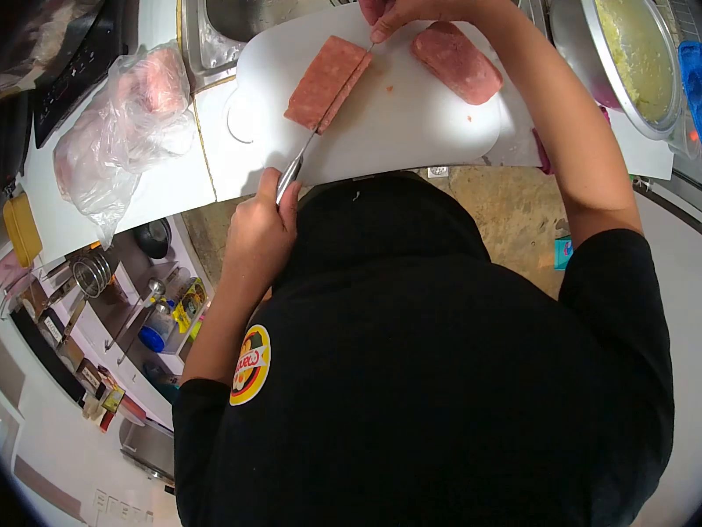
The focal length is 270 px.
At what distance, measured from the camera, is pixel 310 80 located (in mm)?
196

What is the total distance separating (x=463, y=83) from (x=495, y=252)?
134.4cm

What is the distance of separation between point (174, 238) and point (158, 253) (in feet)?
0.405

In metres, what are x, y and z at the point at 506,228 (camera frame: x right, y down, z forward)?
(0.834, -0.188, 1.269)

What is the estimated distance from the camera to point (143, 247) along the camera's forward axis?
118.3 centimetres

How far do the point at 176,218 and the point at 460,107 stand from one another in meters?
1.452

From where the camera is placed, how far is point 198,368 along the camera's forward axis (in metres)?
0.273

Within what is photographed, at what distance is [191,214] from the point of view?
50.64 inches

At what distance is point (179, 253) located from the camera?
127.8cm

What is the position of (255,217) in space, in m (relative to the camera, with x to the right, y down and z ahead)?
(-0.091, -0.043, 0.244)

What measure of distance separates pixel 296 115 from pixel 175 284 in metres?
1.415

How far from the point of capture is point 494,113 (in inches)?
9.47

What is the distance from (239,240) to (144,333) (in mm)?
1126

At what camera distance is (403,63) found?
0.728 ft

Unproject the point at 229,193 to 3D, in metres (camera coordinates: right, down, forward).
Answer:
(-0.154, -0.087, 0.307)

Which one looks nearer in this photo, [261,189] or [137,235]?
[261,189]

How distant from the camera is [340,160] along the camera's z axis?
280 millimetres

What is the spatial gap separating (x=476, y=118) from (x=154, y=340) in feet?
4.643

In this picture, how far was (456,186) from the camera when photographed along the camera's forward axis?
116.5 cm
